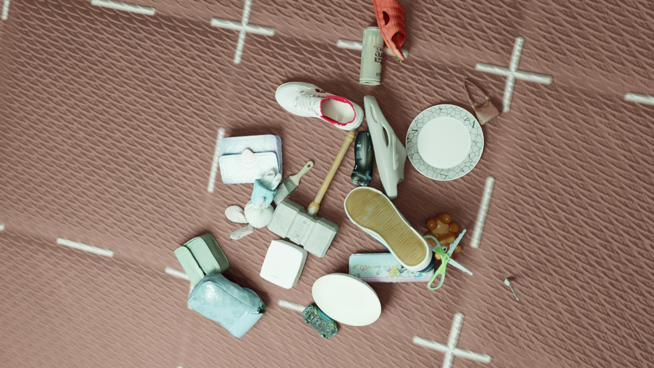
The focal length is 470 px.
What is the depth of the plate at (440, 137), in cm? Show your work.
Opposite edges: (405, 142), (484, 142)
Physical size across the line of sight ≈ 19.8 cm
Size in the image = 484 - 405 = 79 px
Depth = focal length * physical size / size in the image = 470 * 19.8 / 79 = 117.8 cm
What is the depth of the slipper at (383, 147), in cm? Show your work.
Opposite edges: (371, 95), (395, 198)
Physical size across the line of sight ≈ 26.1 cm
Size in the image = sqrt((395 - 371)^2 + (198 - 95)^2) = 106 px
Depth = focal length * physical size / size in the image = 470 * 26.1 / 106 = 115.7 cm
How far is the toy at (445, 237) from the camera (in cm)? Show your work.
Opposite edges: (435, 216), (453, 255)
Physical size across the line of sight ≈ 10.8 cm
Size in the image = sqrt((453 - 435)^2 + (255 - 216)^2) = 43 px
Depth = focal length * physical size / size in the image = 470 * 10.8 / 43 = 118.0 cm
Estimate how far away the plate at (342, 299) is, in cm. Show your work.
Opposite edges: (313, 283), (379, 316)
Physical size across the line of sight ≈ 18.8 cm
Size in the image = sqrt((379 - 313)^2 + (316 - 283)^2) = 74 px
Depth = focal length * physical size / size in the image = 470 * 18.8 / 74 = 119.4 cm
